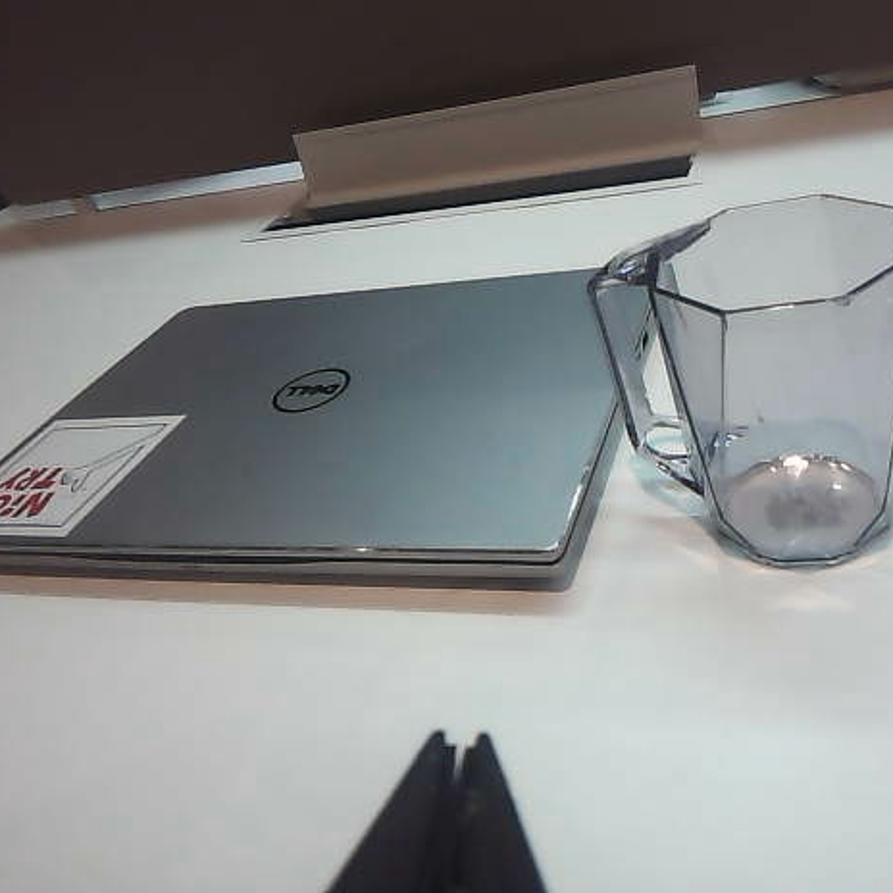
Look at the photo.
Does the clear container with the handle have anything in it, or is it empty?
It looks empty.

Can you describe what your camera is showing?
A silver Dell laptop with a sticker on its lid sits beside a clear, faceted jug with a handle, with a raised flap behind them and dark gripper fingers at the bottom edge.

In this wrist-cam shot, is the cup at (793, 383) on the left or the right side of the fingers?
Right.

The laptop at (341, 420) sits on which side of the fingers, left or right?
It's left for the laptop at (341, 420).

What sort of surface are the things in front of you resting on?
They are resting on a smooth white tabletop.

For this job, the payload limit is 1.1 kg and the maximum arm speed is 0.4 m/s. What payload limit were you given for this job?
1.1 kg

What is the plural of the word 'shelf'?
Shelves

